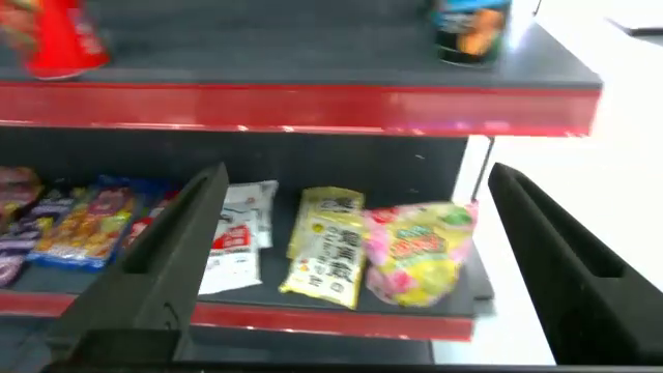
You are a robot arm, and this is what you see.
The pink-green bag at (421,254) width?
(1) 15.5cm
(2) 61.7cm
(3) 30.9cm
1
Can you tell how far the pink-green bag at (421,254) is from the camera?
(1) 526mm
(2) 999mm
1
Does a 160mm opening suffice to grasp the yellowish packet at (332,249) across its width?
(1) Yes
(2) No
1
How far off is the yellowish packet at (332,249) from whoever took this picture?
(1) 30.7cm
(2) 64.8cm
2
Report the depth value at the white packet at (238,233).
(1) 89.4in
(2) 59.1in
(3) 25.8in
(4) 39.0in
3
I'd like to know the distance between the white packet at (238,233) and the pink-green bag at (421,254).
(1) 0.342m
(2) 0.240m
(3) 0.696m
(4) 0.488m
1
